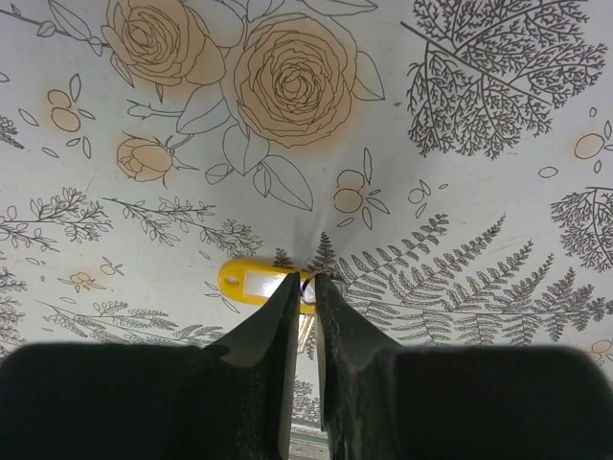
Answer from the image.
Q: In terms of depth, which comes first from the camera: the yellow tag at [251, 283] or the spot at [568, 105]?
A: spot at [568, 105]
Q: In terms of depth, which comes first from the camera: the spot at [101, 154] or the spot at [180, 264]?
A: spot at [101, 154]
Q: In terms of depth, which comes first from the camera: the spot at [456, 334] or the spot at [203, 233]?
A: spot at [203, 233]
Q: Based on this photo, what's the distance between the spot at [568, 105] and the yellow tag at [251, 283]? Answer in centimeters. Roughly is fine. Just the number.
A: 13
